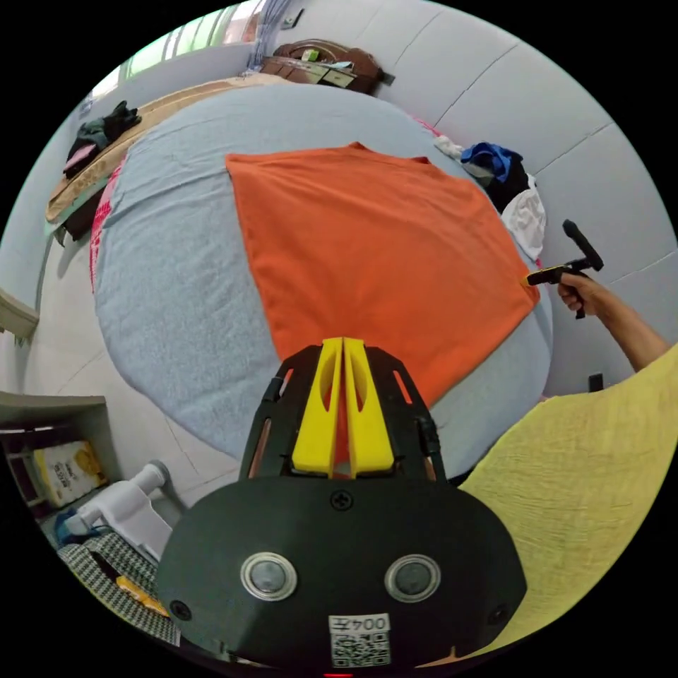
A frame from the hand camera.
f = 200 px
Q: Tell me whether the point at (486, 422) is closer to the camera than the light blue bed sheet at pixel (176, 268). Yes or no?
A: No
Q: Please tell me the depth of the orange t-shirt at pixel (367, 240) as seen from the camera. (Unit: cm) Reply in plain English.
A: The image puts the orange t-shirt at pixel (367, 240) at a depth of 26.7 cm.
